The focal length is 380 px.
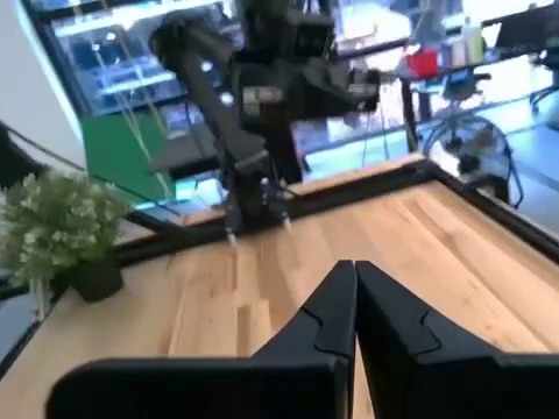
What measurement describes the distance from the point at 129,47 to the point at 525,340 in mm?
3919

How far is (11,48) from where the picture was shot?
3.089 meters

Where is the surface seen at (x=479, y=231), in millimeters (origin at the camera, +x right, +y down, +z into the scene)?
(300, 32, 536)

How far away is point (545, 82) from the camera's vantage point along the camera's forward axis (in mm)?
3554

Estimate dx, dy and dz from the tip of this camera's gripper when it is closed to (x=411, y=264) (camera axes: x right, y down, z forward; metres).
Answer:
(0.162, 0.059, 0.404)

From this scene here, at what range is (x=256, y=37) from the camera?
18.16 inches

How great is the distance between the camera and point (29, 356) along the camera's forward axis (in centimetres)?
56.3

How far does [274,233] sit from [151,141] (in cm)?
288.5

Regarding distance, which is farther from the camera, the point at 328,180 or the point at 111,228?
the point at 328,180

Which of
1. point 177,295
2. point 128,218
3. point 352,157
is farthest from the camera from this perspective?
point 352,157

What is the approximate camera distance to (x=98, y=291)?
25.31 inches

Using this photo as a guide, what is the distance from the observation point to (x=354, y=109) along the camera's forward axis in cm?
36.7

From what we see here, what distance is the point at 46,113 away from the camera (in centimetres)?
326.8

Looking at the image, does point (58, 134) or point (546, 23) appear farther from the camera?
point (58, 134)

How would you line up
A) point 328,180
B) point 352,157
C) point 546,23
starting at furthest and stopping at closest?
point 352,157 → point 546,23 → point 328,180

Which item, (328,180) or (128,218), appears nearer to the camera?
(128,218)

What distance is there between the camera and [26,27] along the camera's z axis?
3.129 metres

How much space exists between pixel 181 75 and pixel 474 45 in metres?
2.108

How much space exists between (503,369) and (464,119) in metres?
2.492

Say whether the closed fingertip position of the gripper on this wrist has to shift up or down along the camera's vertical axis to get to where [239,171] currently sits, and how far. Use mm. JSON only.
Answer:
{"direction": "up", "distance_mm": 86}

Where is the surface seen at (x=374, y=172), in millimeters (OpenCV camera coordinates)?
(213, -82, 827)

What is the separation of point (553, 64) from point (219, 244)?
3.638 metres

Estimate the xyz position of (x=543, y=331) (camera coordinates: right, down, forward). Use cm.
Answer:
(26.8, 12.4, 35.4)

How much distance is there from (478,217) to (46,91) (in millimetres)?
3575

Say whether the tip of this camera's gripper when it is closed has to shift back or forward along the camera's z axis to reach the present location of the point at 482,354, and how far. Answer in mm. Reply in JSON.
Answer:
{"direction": "back", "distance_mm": 55}

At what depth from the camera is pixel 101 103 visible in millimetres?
3674

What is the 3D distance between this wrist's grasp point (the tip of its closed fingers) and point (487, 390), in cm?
7.2
